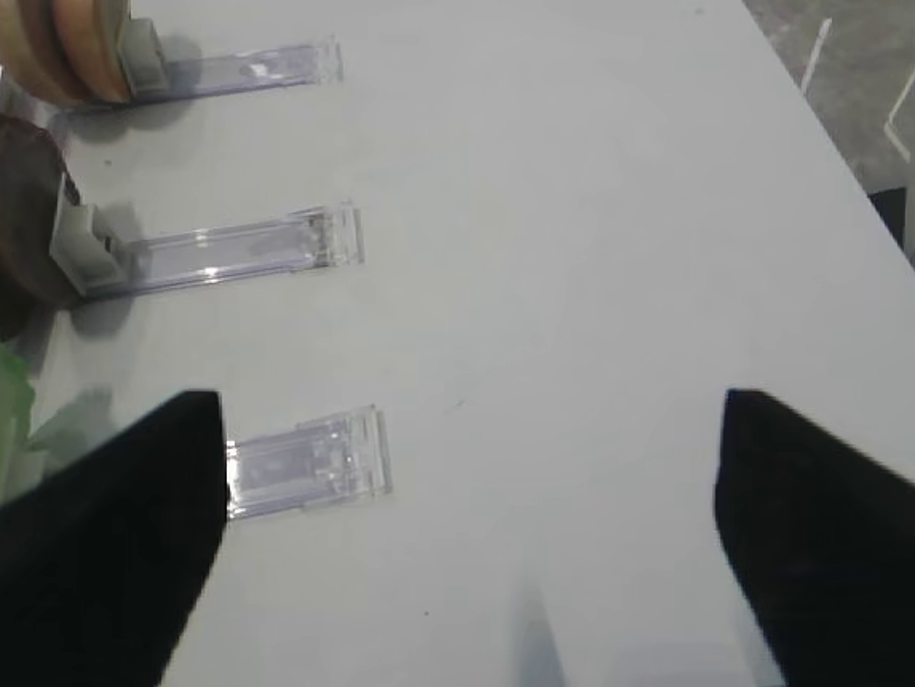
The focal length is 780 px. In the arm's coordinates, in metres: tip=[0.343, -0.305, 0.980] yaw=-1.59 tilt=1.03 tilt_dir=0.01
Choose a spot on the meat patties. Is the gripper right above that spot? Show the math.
Meat patties: pixel (5, 208)
Going straight down, the gripper lands at: (497, 686)
Gap right in the picture: about -0.201 m
Gap up in the picture: about 0.170 m
Picture right, in the arm's axes = (cos(yaw), sin(yaw)) = (cos(-1.59), sin(-1.59)) = (-0.019, -1.000)
Picture up, in the arm's axes = (-sin(yaw), cos(yaw)) = (1.000, -0.019)
Move = gap right * picture right + gap up * picture up = -0.201 * (-0.019, -1.000) + 0.170 * (1.000, -0.019) = (0.174, 0.198) m
Target = tip + move = (0.343, -0.305) + (0.174, 0.198) = (0.517, -0.107) m
Distance to move = sqrt(0.174^2 + 0.198^2) = 0.264 m
Lined up (within 0.02 m)? 0.264 >= 0.02, so no
